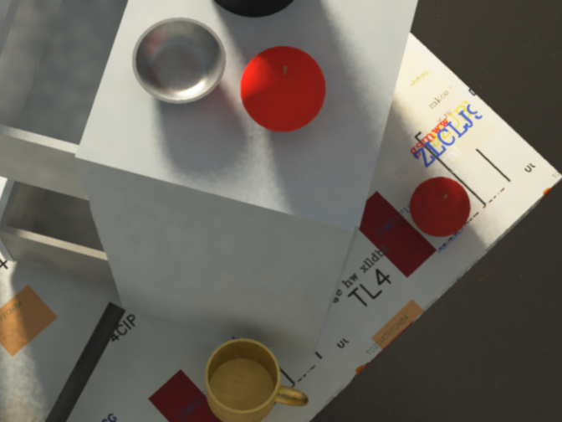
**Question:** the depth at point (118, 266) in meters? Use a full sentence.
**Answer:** The distance from the camera to point (118, 266) is 1.32 m.

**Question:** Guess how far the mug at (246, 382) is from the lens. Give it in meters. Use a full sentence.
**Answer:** The depth at the mug at (246, 382) is 1.47 m.

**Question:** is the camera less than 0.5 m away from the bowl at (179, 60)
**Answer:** no

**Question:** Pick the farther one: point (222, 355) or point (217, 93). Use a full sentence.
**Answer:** Of point (222, 355) and point (217, 93), the more distant from the viewpoint is point (222, 355).

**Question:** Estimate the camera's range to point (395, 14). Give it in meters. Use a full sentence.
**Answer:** In camera coordinates, point (395, 14) has a depth of 1.06 m.

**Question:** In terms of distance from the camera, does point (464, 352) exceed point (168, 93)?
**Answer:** yes

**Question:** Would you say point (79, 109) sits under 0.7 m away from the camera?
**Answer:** no

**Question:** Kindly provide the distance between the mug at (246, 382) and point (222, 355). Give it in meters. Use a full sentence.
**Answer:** The straight-line distance between the mug at (246, 382) and point (222, 355) is 0.06 m.

